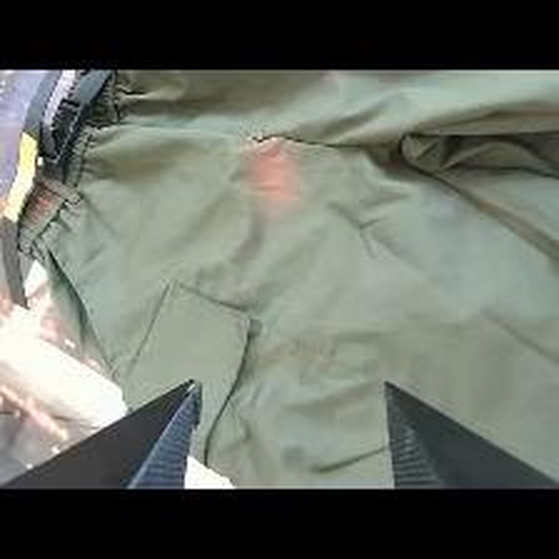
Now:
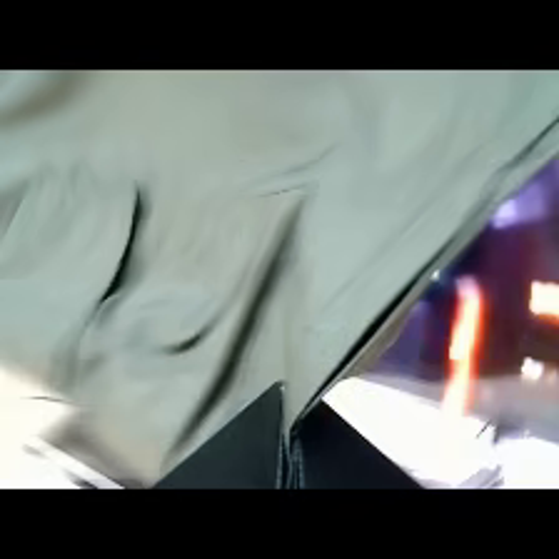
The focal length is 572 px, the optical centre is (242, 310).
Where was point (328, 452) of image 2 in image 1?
on the gripper
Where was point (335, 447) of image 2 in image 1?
on the gripper
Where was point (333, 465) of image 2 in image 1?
on the gripper
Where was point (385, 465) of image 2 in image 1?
on the gripper
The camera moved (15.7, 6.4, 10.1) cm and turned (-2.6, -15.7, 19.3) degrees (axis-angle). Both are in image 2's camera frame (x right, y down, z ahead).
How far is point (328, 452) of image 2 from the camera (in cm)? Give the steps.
Same point in image 1: it moves with the camera, so can't triangulate
Depth ~ 11.7 cm
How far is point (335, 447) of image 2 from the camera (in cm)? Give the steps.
Same point in image 1: it moves with the camera, so can't triangulate
Depth ~ 11.9 cm
